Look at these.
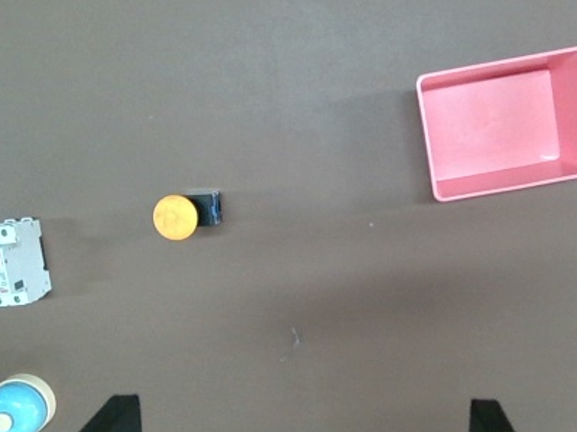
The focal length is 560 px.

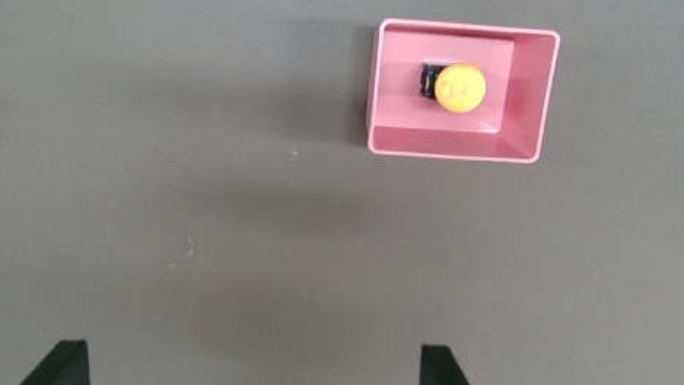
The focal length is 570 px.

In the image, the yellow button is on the right.
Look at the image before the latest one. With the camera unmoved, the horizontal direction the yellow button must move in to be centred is right.
